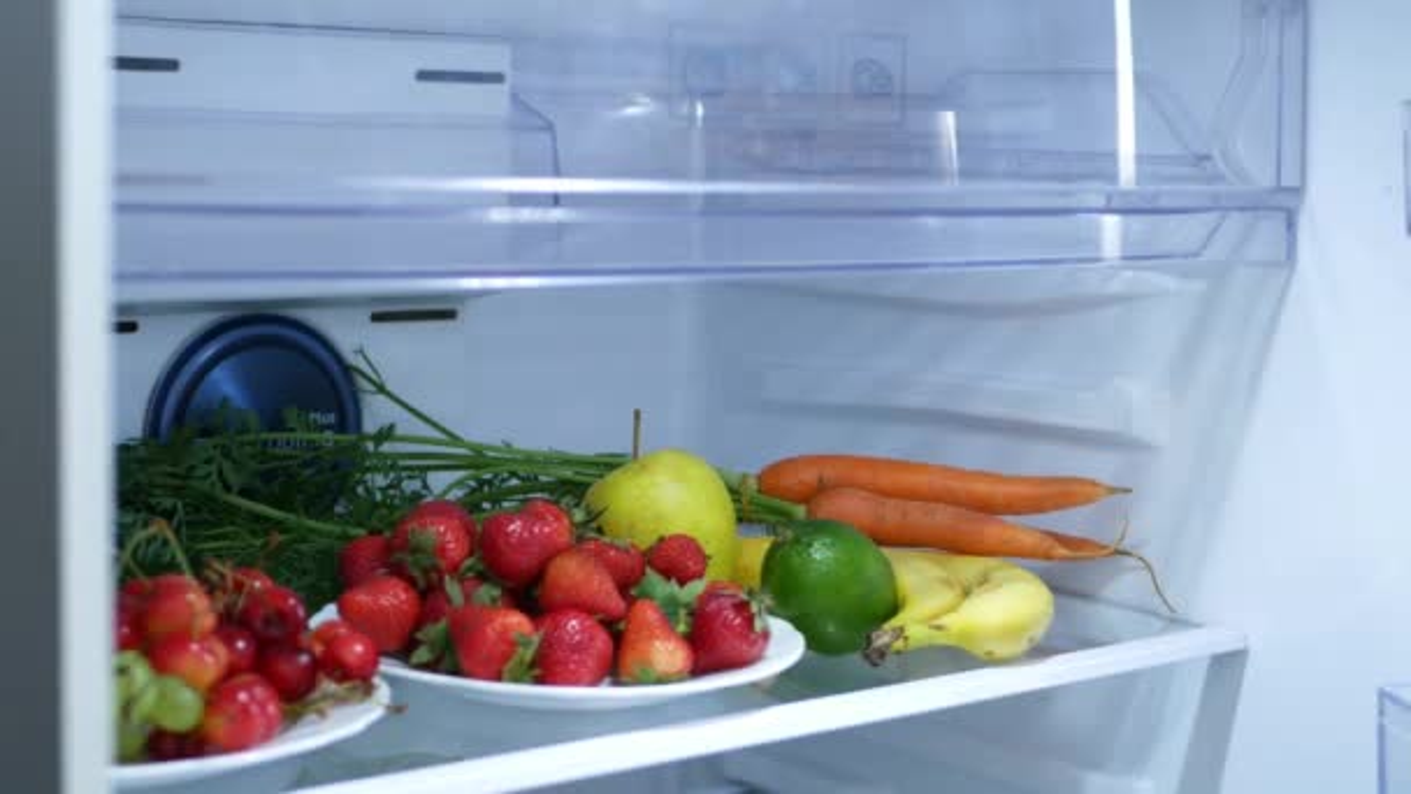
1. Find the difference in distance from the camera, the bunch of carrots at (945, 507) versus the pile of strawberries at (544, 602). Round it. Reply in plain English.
Roughly 0.2m farther from the camera.
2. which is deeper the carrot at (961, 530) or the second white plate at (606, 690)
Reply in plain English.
I think the carrot.
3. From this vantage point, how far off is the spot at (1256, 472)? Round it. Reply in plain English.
About 1.5m.
